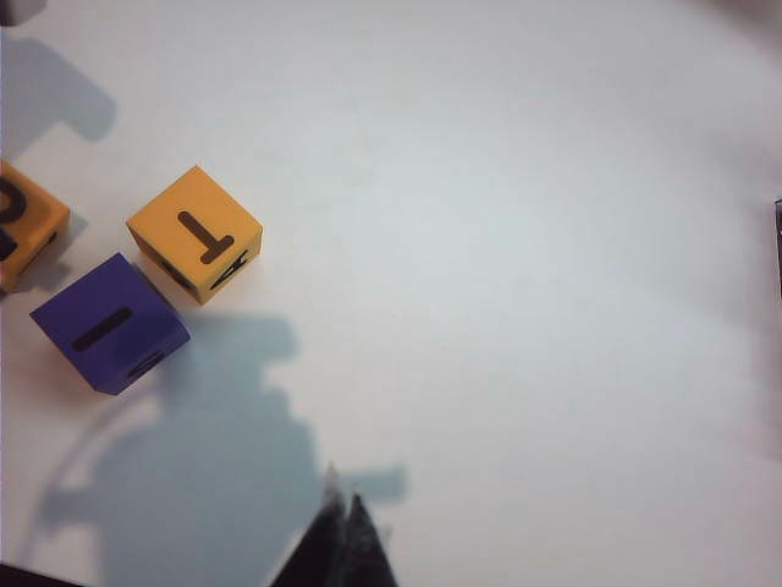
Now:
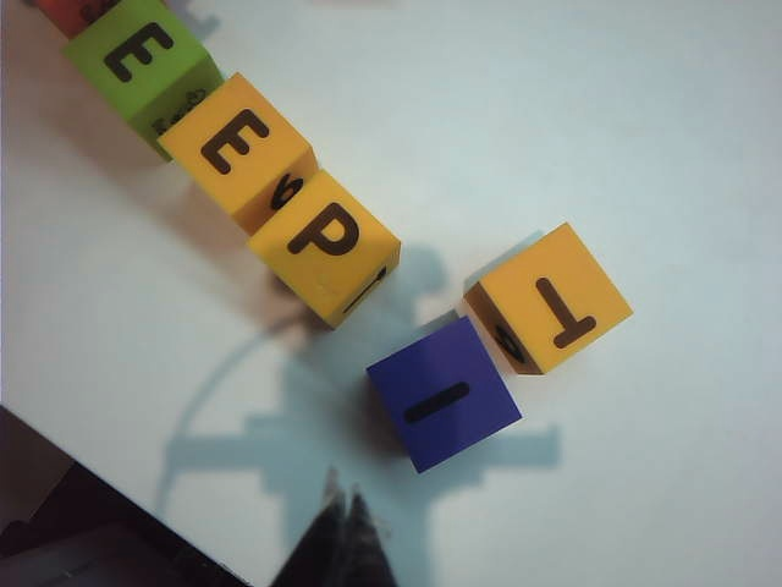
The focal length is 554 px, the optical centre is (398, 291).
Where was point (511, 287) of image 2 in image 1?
[156, 224]
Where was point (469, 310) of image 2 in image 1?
[148, 261]
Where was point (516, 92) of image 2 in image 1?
[157, 73]
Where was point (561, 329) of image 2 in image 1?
[205, 249]
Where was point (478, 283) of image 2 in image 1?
[127, 224]
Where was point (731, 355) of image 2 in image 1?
[373, 256]
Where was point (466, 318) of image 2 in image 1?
[119, 255]
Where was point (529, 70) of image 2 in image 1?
[166, 54]
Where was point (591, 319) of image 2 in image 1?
[230, 237]
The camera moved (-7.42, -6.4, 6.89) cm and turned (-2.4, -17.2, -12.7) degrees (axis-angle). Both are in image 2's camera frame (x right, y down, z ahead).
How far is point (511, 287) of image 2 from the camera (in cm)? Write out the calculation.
Same point in image 1: (156, 224)
Lens distortion: small
With the camera's turn undone = (156, 224) rotated by (2.4, 17.2, 12.7) degrees = (355, 176)
Shift in x = 355 - 511 = -156 px
Pixels from centre = 355 - 398 = -43 px
Depth = (focal length * move right - pixels from centre * move ahead) / shift = (554 * (-7.42) - (-43) * 6.89) / (-156) = (-4110.68 - (-296.27)) / (-156) = -3814.41 / (-156) = 24.5 cm
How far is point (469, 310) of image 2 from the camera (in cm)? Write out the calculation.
Same point in image 1: (148, 261)
Lens distortion: small
With the camera's turn undone = (148, 261) rotated by (2.4, 17.2, 12.7) degrees = (341, 208)
Shift in x = 341 - 469 = -128 px
Pixels from centre = 341 - 398 = -57 px
Depth = (focal length * move right - pixels from centre * move ahead) / shift = (554 * (-7.42) - (-57) * 6.89) / (-128) = (-4110.68 - (-392.73)) / (-128) = -3717.95 / (-128) = 29.0 cm
